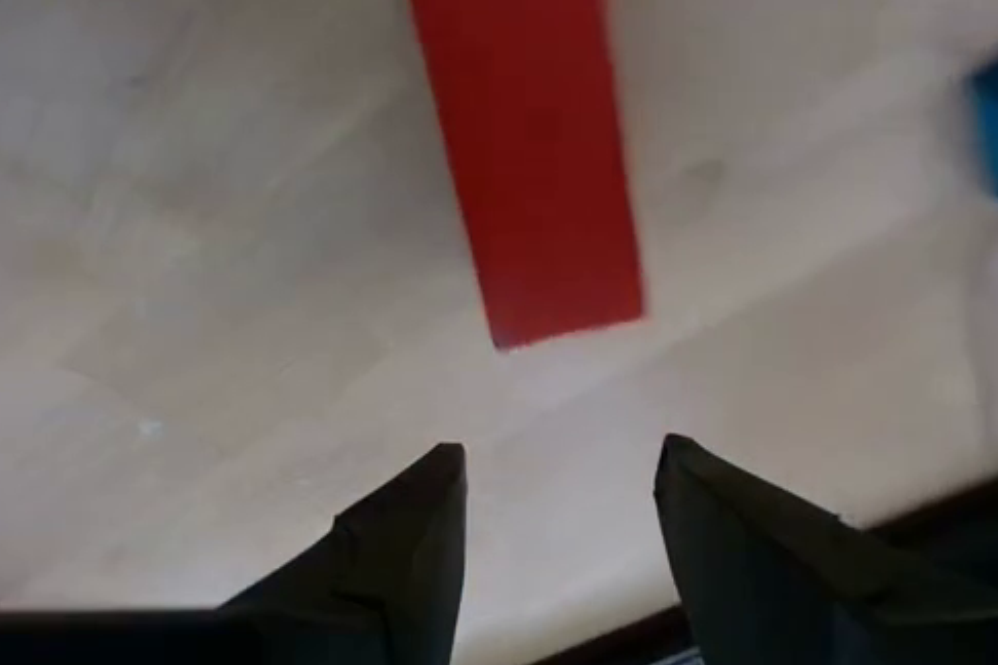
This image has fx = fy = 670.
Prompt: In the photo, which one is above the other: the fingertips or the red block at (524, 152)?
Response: the red block at (524, 152)

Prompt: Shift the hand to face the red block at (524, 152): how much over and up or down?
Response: left 0.7 centimetres, up 4.8 centimetres

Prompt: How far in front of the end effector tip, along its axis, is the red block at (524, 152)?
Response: 1.4 centimetres

